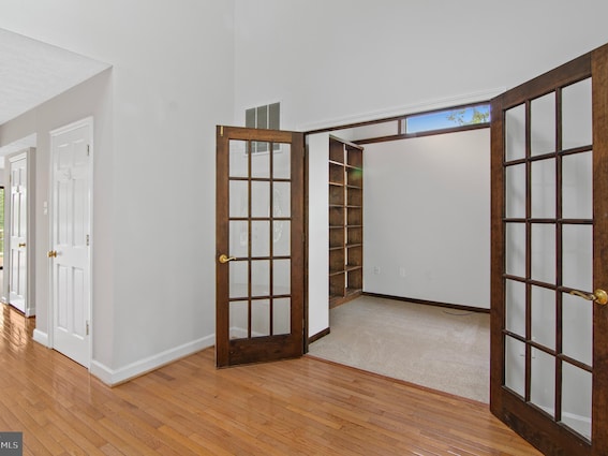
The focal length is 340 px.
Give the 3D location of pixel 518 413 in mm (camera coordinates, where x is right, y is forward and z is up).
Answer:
(1342, 2175, -1163)

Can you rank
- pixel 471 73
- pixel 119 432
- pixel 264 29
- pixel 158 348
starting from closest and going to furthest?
pixel 119 432 → pixel 471 73 → pixel 158 348 → pixel 264 29

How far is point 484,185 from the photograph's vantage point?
5115 mm

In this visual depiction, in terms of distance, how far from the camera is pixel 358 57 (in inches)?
117

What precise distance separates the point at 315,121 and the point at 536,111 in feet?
5.65

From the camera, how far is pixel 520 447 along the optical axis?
6.73 feet

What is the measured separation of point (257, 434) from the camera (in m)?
2.12

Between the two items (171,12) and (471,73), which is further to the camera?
(171,12)

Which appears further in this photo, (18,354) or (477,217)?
(477,217)

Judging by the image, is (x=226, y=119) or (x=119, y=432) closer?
(x=119, y=432)

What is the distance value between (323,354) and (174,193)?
2.16 m

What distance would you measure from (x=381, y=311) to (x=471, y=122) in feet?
9.73

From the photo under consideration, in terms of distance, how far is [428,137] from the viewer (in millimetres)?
5520

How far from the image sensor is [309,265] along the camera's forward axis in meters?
3.68

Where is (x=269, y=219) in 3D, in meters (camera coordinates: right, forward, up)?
(-0.33, 3.22, 0.08)

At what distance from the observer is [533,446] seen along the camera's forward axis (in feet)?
6.73

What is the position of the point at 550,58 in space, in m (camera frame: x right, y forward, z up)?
(1.55, 2.19, 1.07)

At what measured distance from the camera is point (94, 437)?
2.05 m

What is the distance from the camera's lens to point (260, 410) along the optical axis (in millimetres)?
2383

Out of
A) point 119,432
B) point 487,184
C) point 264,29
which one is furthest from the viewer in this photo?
point 487,184

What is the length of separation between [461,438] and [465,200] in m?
3.86

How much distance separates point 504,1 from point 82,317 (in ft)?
13.8

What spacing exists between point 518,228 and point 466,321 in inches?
110
